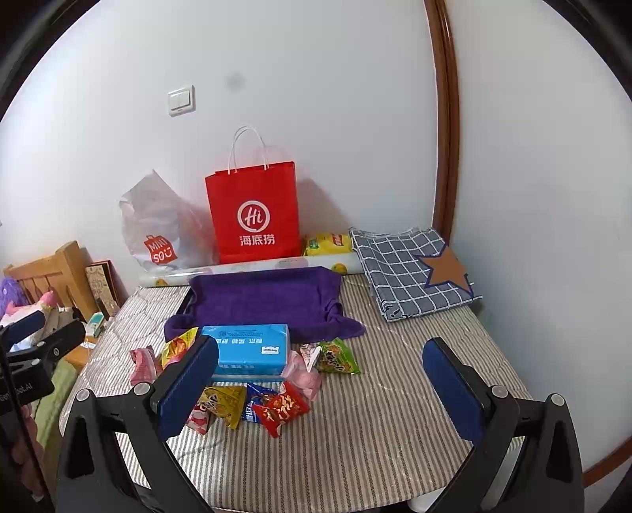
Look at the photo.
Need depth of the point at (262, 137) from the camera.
Looks like 0.601 meters.
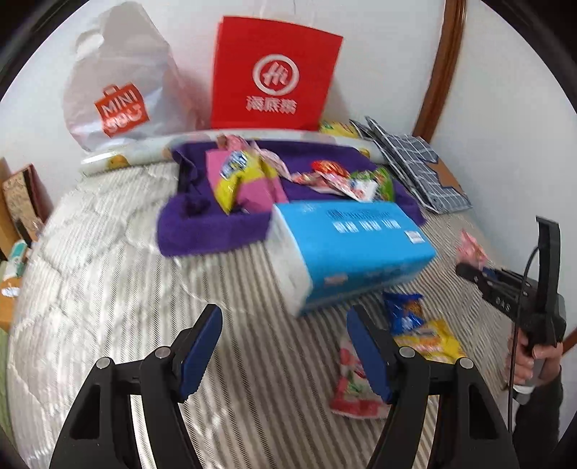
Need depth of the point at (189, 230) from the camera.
Looks like 0.188 meters.
